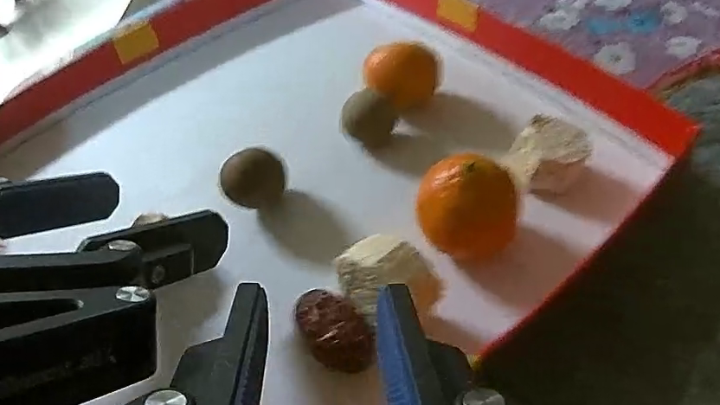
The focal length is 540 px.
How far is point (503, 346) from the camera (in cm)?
12.6
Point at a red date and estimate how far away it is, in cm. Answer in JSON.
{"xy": [333, 328], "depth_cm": 14.8}
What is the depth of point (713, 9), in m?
0.248
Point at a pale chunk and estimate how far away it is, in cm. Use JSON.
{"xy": [385, 265], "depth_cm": 14.4}
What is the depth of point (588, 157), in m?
0.174
